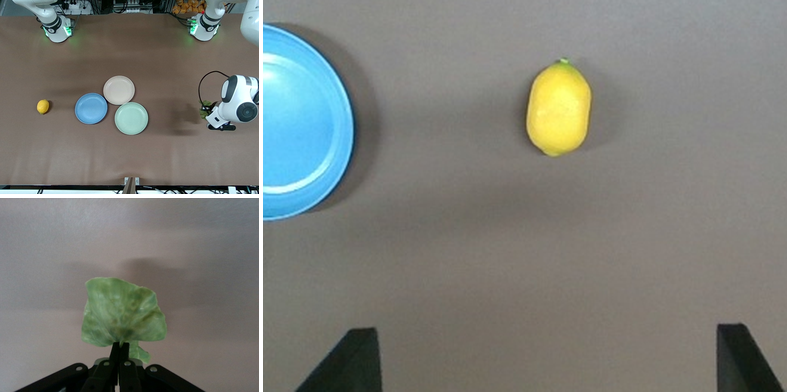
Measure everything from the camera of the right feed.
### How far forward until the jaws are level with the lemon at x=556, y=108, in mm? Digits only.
356

